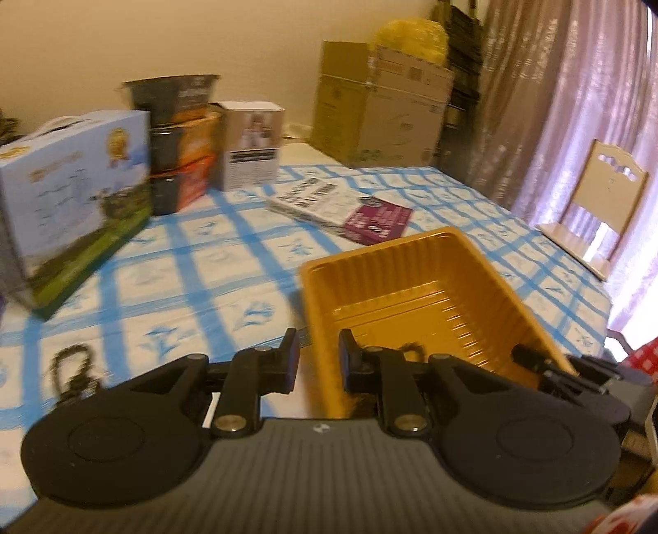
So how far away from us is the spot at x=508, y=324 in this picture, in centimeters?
26.6 cm
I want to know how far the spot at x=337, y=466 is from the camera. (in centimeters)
4.8 cm
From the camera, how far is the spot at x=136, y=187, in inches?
15.9 in
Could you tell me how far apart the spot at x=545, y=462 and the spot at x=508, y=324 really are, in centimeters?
27.3 cm
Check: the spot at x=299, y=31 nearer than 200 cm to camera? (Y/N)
Y
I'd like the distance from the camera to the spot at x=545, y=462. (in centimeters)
3.7 cm
